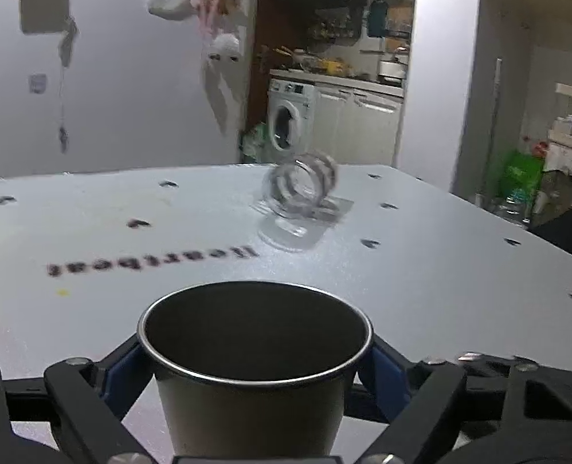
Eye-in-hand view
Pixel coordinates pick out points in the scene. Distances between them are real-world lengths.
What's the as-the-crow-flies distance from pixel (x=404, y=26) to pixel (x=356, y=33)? It's about 1.06 metres.
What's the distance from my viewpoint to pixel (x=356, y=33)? 2.99 metres from the camera.
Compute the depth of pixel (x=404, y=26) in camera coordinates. About 2.02 metres.
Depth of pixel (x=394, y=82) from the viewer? Pixel (x=394, y=82) sits about 2.19 metres away.
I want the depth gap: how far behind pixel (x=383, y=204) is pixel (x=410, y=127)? Pixel (x=410, y=127) sits 1.43 metres further back.
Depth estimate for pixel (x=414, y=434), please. Estimated at 0.07 metres.
